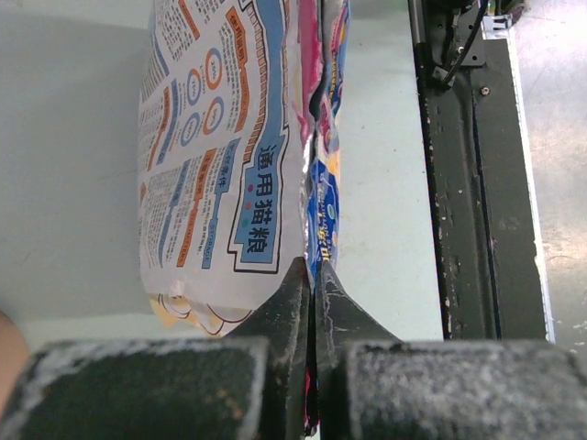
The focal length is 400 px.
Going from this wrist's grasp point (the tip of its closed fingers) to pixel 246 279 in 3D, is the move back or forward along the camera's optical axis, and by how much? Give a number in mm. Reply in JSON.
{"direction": "forward", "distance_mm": 27}

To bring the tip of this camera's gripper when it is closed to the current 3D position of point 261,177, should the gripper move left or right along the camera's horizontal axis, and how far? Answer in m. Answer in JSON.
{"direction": "left", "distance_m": 0.022}

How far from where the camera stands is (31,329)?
397 millimetres

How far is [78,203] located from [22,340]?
0.140 meters

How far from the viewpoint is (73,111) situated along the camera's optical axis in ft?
1.392

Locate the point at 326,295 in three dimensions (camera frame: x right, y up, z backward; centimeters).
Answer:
(0.9, -2.0, -10.5)

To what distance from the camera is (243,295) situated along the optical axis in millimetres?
177

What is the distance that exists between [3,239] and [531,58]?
63.1cm

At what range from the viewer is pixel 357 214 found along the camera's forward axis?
1.432ft

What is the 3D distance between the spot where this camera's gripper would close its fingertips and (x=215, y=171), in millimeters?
97

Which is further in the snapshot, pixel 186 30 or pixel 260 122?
pixel 186 30

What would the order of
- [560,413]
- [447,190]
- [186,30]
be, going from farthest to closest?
[447,190] > [186,30] > [560,413]

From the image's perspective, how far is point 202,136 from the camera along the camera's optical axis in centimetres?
25.0

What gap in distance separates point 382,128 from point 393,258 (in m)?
0.151

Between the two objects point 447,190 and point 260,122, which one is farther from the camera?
point 447,190

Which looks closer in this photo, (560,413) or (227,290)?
(560,413)

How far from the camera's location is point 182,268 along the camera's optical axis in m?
0.232

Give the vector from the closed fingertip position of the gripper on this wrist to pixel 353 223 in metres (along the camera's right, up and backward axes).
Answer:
(0.059, 0.015, -0.286)

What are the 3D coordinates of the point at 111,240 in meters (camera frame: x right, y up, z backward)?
(-0.184, -0.021, -0.412)

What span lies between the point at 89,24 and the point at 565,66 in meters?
0.569

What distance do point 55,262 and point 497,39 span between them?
563 mm

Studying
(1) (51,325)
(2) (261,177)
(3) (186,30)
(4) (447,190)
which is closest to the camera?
(2) (261,177)

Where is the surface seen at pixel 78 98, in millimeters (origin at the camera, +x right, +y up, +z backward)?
(-224, 127, -426)

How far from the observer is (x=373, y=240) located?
0.434 meters

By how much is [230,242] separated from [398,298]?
28.8cm

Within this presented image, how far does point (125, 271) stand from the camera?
40.9 cm

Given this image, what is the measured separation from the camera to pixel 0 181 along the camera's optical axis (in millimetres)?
411
